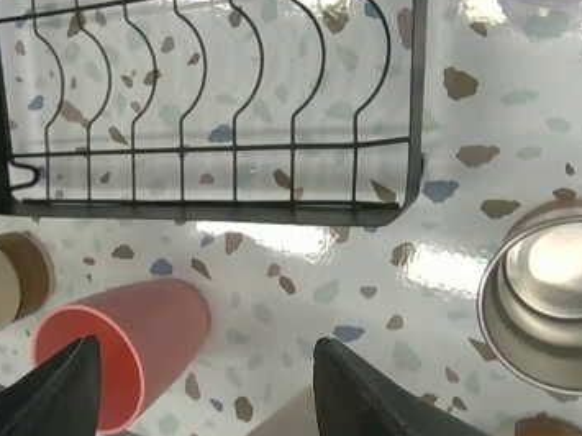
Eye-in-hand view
Centring the red-pink cup horizontally in the photo means moving it to the right.
Direction to move the gripper sideways, away from the dish rack @ (x=177, y=45): right.
Toward the red-pink cup, the dish rack @ (x=177, y=45) must move in the image in this vertical direction: down.
